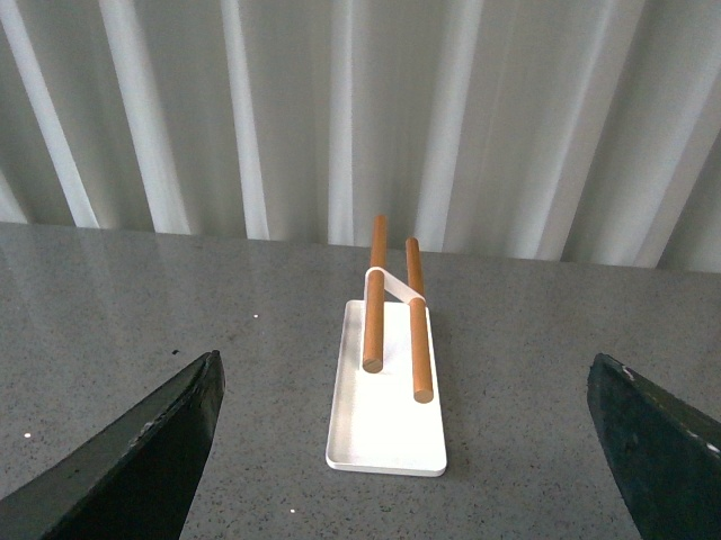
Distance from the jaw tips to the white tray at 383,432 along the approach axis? Roughly 213 mm ahead of the tips.
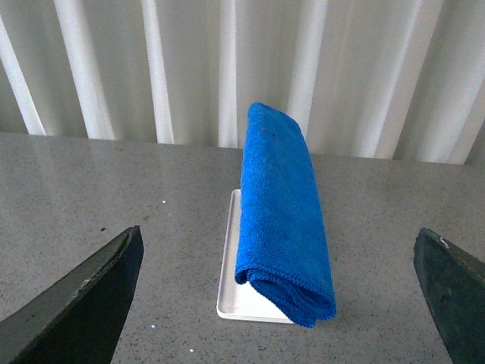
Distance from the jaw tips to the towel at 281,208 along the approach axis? Roughly 198 mm ahead of the tips.
